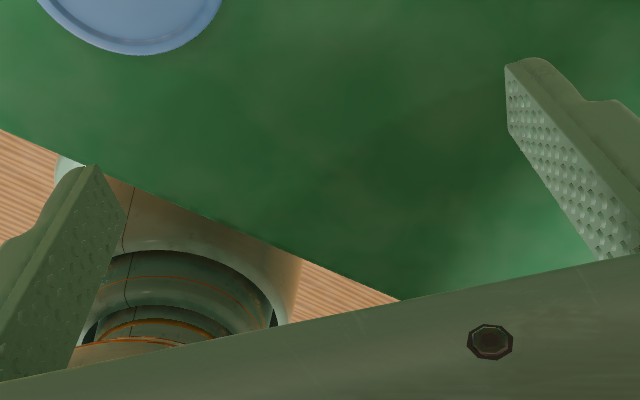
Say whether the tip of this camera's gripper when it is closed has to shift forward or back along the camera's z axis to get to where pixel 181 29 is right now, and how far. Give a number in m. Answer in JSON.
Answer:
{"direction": "forward", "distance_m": 0.094}

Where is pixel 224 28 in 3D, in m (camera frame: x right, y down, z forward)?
(-0.051, -0.092, 0.296)

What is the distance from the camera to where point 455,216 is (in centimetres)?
37.5

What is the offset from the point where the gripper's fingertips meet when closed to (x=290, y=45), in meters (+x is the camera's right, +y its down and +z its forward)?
(-0.011, -0.070, 0.151)

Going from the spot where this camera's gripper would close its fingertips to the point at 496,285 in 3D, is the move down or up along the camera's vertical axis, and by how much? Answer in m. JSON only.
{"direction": "down", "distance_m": 0.025}

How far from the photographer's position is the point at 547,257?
15.75 inches

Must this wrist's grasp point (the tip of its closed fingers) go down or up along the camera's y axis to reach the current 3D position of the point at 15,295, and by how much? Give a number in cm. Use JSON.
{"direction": "down", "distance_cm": 3.4}

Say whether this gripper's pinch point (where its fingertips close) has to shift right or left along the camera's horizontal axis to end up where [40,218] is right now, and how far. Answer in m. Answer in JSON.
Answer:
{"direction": "left", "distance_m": 0.063}

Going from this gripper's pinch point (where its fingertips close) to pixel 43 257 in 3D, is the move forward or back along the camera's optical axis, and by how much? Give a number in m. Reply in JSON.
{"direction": "back", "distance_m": 0.033}

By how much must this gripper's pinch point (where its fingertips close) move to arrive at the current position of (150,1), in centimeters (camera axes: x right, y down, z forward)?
(-6.9, -7.1, 8.8)

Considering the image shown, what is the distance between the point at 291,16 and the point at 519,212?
202mm

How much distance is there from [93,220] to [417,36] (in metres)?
0.22

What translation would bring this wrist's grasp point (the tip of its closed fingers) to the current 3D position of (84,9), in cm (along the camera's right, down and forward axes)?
(-9.8, -6.8, 8.8)

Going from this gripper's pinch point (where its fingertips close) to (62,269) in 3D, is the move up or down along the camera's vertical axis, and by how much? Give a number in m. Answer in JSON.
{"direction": "down", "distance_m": 0.030}

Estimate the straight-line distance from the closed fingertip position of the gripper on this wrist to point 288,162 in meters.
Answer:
0.19

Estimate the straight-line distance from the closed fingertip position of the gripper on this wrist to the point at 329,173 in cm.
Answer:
19.9

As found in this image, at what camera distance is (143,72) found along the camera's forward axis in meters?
0.31

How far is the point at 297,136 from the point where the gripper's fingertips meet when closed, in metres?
0.18

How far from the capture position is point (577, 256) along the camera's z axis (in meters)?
0.40

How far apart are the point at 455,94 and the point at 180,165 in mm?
172
